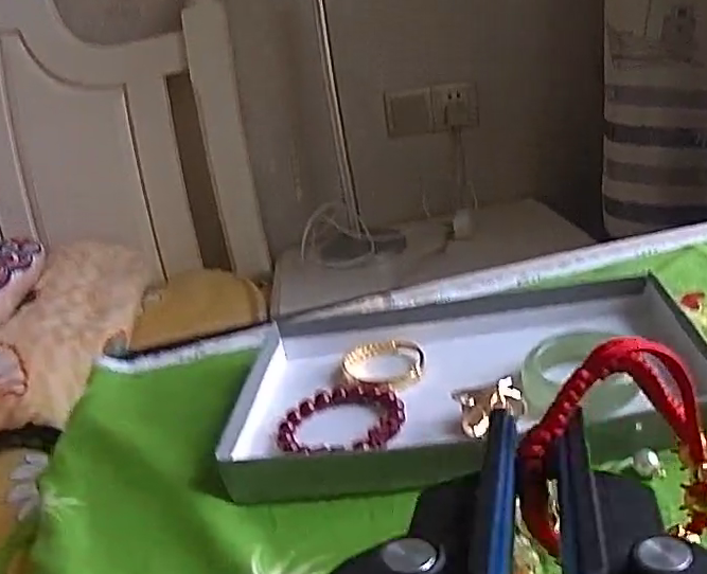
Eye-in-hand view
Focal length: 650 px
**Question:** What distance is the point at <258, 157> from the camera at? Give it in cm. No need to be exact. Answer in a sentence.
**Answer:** The distance between the lens and the point at <258, 157> is 119cm.

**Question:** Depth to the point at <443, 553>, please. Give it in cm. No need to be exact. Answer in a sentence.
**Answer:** The point at <443, 553> lies at roughly 8cm from the camera.

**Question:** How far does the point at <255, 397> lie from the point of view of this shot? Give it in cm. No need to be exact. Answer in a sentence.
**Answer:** The distance from the camera to the point at <255, 397> is 43cm.

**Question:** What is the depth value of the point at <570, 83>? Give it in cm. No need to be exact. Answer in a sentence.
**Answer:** The point at <570, 83> has a depth from the camera of 118cm.

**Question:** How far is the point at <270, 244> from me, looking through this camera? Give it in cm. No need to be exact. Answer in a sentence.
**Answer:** Looking through the camera, the point at <270, 244> is about 124cm away.

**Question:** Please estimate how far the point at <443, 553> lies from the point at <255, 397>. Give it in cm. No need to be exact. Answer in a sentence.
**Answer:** The distance of the point at <443, 553> from the point at <255, 397> is about 36cm.

